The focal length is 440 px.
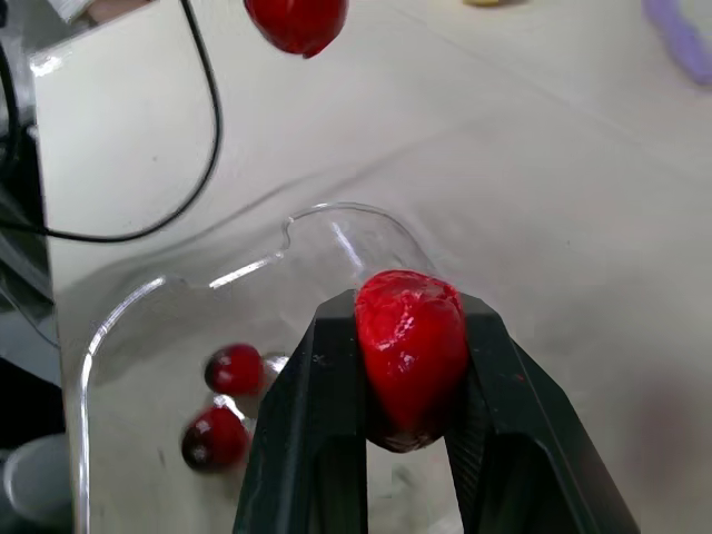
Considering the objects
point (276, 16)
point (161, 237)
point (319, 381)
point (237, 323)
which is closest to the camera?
point (319, 381)

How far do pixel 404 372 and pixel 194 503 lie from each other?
0.193 m

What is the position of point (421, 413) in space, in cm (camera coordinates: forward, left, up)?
(6.6, -1.0, -2.2)

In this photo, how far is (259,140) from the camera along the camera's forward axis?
367mm

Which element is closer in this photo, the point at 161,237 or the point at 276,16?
the point at 276,16

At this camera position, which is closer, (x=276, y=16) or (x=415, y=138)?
(x=276, y=16)

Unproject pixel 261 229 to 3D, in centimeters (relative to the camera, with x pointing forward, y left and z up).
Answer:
(30.4, 6.6, 2.6)

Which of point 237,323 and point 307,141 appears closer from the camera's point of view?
point 237,323

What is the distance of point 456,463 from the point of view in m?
0.070

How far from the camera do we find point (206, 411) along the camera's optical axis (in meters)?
0.209

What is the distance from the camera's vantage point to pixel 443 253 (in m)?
0.259

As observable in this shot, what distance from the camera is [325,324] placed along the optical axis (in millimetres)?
72

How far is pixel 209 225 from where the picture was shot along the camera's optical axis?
1.048 ft

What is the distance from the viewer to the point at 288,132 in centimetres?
36.5

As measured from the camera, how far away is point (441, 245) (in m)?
0.263

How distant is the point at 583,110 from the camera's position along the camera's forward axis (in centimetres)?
30.3

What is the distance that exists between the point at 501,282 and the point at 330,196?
0.133 metres

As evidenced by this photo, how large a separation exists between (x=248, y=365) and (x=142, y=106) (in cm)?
35.6

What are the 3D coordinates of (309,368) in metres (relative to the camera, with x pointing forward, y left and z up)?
(0.063, 0.007, -0.015)

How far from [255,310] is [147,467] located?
0.323 feet

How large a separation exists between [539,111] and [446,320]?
29.8cm

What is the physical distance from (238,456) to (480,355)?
0.567 feet

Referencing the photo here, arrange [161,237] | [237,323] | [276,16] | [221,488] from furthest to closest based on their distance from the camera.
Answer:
[161,237], [237,323], [221,488], [276,16]
